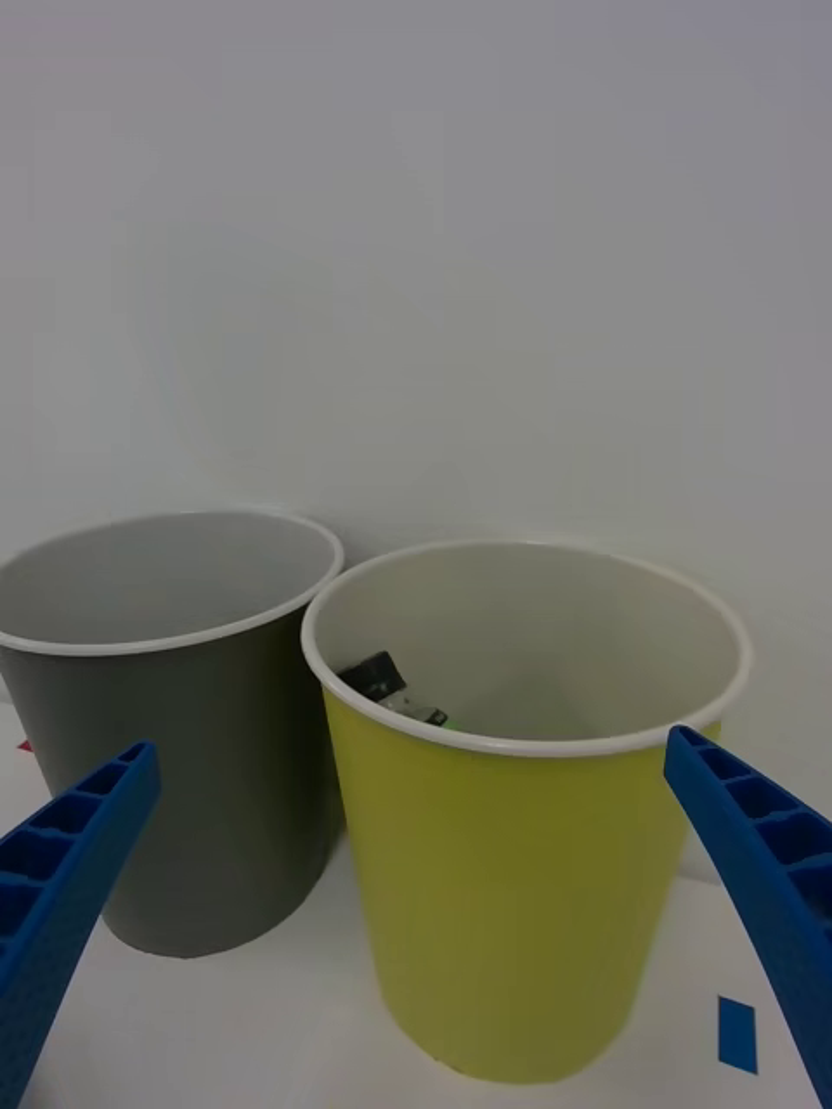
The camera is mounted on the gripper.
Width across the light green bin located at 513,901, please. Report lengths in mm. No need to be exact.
170 mm, roughly.
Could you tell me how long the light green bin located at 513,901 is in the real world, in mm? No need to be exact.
That's around 282 mm.
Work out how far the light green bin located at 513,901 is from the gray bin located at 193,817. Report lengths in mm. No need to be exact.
It comes to 178 mm.
